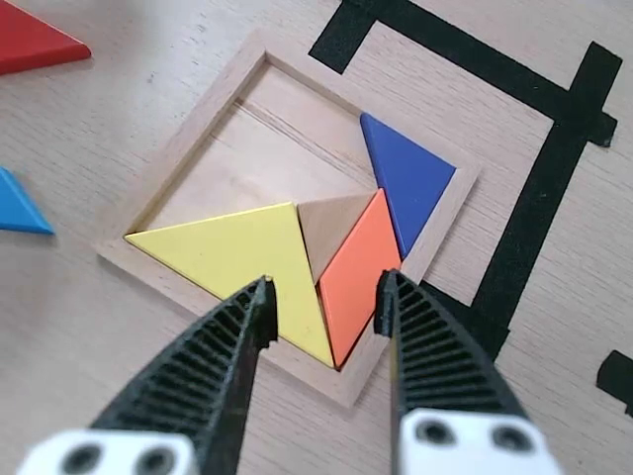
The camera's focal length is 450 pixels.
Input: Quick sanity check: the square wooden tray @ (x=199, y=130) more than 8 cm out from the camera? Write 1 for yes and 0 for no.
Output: 1
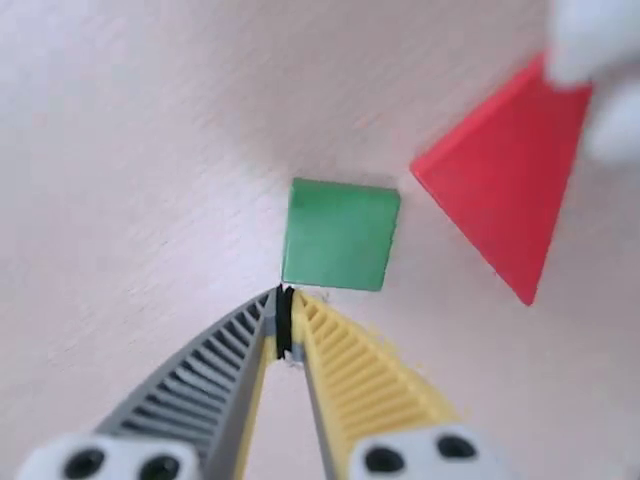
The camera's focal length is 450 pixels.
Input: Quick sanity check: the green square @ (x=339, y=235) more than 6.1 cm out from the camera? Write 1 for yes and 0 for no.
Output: 1
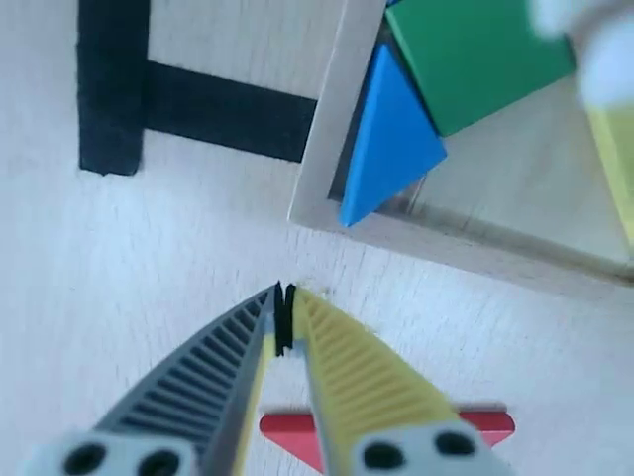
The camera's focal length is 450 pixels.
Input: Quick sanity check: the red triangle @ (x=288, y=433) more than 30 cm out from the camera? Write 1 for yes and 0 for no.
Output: 0
